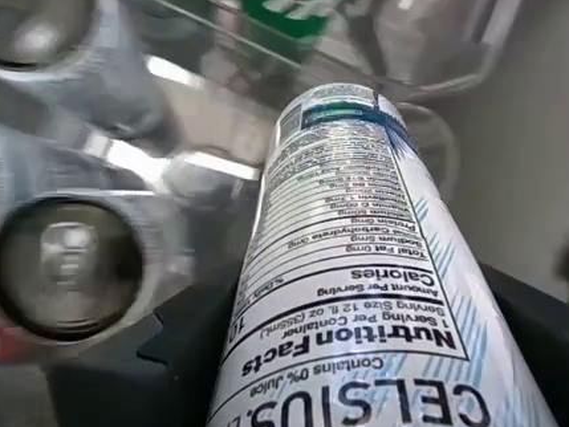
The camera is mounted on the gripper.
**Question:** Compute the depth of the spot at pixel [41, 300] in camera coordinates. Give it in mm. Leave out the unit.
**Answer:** 158

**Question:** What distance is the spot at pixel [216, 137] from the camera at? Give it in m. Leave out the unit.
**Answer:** 0.328

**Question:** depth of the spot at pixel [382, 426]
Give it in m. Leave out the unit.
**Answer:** 0.048

